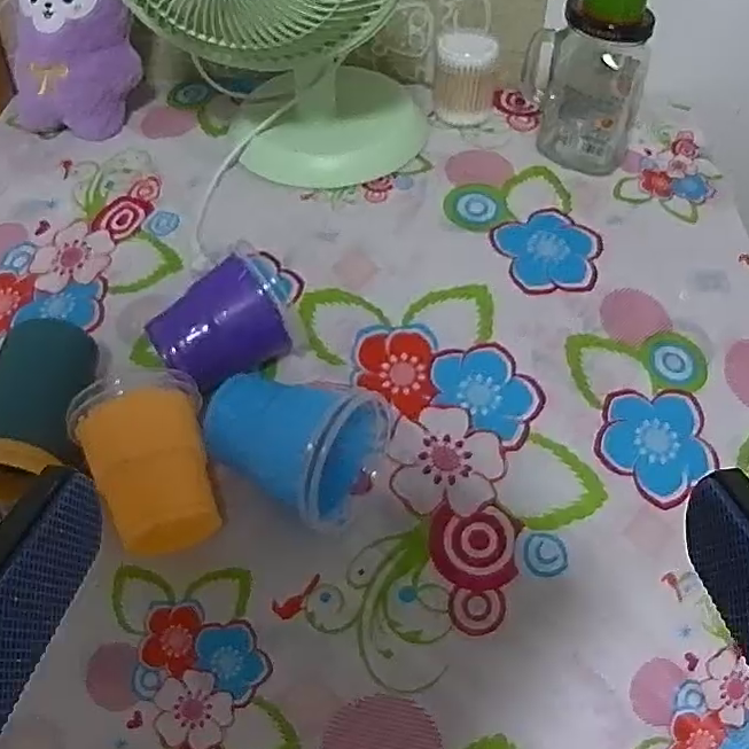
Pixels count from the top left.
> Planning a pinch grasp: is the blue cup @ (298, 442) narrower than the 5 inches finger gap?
Yes
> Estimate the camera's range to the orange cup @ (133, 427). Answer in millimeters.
332 millimeters
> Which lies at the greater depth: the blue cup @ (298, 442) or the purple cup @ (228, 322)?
The purple cup
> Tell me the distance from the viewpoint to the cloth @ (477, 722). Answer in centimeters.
28.9 centimeters
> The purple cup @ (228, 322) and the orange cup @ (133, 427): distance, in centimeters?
8.7 centimeters
